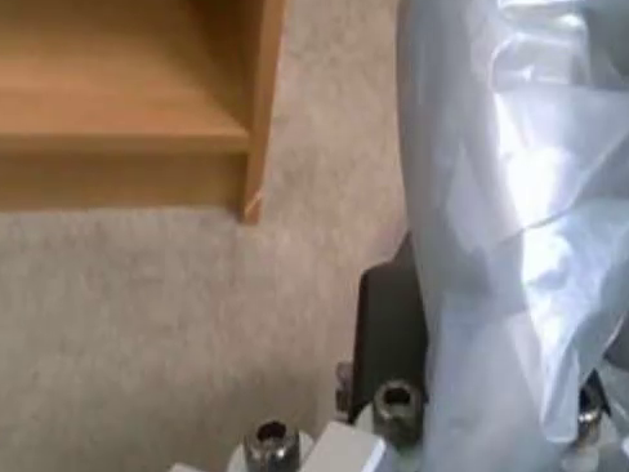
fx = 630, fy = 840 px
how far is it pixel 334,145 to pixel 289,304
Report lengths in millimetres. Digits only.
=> 133
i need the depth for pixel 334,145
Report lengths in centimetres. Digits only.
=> 55.0
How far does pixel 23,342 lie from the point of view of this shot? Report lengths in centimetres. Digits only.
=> 42.1
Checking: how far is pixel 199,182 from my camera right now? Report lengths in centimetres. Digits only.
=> 47.8
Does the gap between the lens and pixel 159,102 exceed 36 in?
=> no
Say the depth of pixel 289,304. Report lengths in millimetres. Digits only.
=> 466
